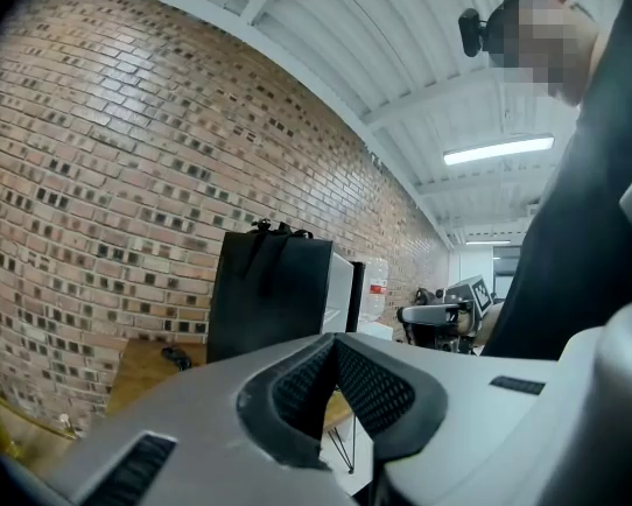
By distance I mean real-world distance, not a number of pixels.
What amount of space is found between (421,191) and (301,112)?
2.669 meters

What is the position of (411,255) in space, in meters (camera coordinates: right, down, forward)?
(1.421, 0.056, 2.411)

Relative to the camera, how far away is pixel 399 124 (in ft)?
5.336

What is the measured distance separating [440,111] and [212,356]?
254.1 cm

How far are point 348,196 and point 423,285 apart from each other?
2.574 metres

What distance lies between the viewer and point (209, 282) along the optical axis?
74.3 cm

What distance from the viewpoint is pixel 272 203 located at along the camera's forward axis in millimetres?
940

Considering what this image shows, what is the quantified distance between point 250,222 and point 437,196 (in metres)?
3.612

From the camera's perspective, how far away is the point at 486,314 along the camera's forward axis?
229mm

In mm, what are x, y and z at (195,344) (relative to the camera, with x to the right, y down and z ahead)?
(-550, 419, 676)

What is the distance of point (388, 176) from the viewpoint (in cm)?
189.9

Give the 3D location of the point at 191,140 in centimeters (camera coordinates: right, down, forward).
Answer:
(-59.0, -51.3, 64.0)

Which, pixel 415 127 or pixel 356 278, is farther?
pixel 415 127

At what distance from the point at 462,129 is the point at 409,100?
799mm

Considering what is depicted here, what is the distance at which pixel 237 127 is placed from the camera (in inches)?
30.31

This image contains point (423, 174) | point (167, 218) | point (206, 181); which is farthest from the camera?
point (423, 174)

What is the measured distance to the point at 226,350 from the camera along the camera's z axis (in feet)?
1.480

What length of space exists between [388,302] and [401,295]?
407 mm

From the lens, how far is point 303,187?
1.079 metres

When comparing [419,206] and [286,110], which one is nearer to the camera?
[286,110]

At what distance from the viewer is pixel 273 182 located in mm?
939

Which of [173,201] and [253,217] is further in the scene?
[253,217]

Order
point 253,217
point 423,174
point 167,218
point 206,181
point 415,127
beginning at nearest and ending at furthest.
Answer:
point 167,218 → point 206,181 → point 253,217 → point 415,127 → point 423,174
